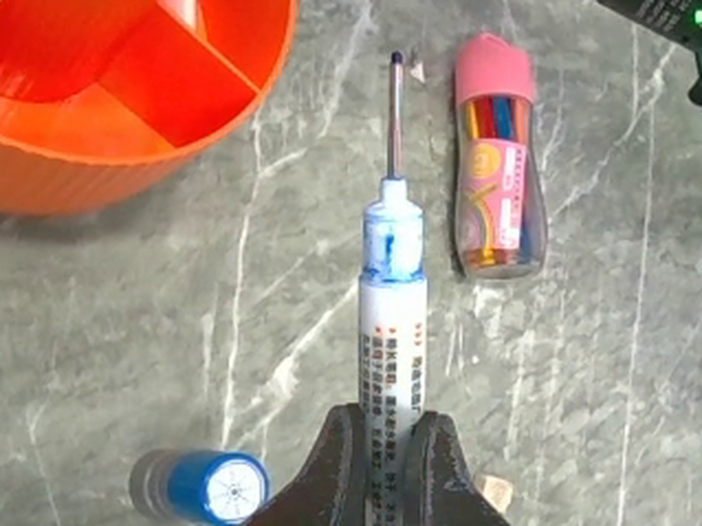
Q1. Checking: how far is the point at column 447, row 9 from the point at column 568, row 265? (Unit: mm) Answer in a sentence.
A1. The segment joining the point at column 447, row 9 and the point at column 568, row 265 has a length of 168 mm.

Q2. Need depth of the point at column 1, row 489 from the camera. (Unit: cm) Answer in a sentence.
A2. The camera sees the point at column 1, row 489 at a depth of 32.5 cm.

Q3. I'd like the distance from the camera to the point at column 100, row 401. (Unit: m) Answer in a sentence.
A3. The range from the camera to the point at column 100, row 401 is 0.351 m.

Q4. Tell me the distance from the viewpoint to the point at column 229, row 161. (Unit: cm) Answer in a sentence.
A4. The camera is separated from the point at column 229, row 161 by 40.2 cm.

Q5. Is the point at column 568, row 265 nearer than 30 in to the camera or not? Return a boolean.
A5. True

